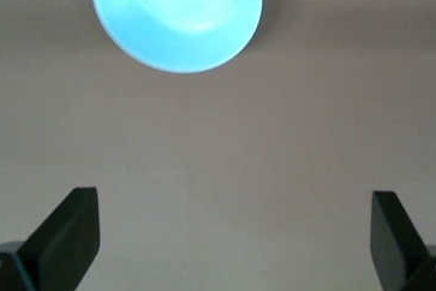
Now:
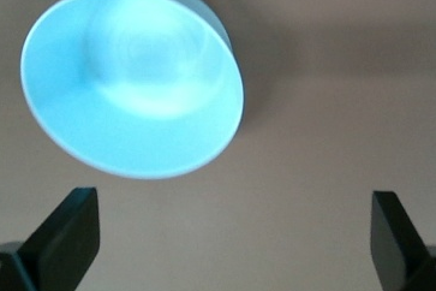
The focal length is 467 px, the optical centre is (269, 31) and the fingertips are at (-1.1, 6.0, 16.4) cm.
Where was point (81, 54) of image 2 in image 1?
out of view
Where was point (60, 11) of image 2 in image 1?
out of view
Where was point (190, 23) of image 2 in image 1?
out of view
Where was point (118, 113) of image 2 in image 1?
[158, 27]
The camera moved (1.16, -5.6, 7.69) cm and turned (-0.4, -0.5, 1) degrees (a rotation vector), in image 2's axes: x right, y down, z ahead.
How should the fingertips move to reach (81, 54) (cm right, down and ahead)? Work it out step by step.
Match in image 1: out of view, so can't triangulate
Estimated depth ≈ 27.7 cm
Right of the camera ≈ -11.3 cm
Down from the camera ≈ 1.4 cm
Offset = (right, down, depth) − fingertips = (-11.3, 1.4, 27.7) − (-1.1, 6.0, 16.4) = (-10.2, -4.6, 11.3) cm
Between the fingers? no
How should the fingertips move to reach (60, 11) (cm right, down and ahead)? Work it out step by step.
Match in image 1: out of view, so can't triangulate
Estimated depth ≈ 23.0 cm
Right of the camera = (x − centre x) × depth ÷ focal length = (60 − 269) × 23.0 ÷ 467 = -10.3 cm
Down from the camera = (y − centre y) × depth ÷ focal length = (11 − 31) × 23.0 ÷ 467 = -1.0 cm
Offset = (right, down, depth) − fingertips = (-10.3, -1.0, 23.0) − (-1.1, 6.0, 16.4) = (-9.2, -7.0, 6.6) cm
Between the fingers? no
